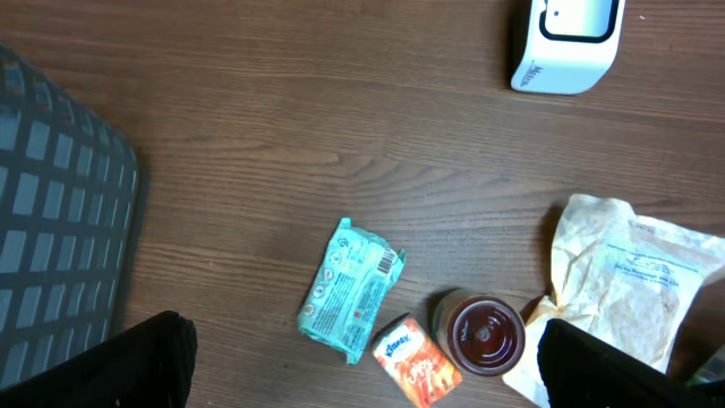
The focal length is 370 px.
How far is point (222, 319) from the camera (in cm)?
37.8
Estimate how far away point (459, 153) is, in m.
0.406
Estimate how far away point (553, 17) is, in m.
0.354
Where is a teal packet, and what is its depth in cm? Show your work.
Location: (360, 268)
Endpoints: (325, 342), (375, 235)
Apparent size = √((375 - 325)² + (342 - 235)²) = 118 px
Actual size ≈ 11.4 cm
Depth = focal length · actual size / apparent size = 370 · 11.4 / 118 = 35.7 cm
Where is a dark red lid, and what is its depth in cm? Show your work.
Location: (487, 334)
Endpoints: (449, 324), (523, 347)
Apparent size = √((523 - 449)² + (347 - 324)²) = 77 px
Actual size ≈ 6.1 cm
Depth = focal length · actual size / apparent size = 370 · 6.1 / 77 = 29.3 cm
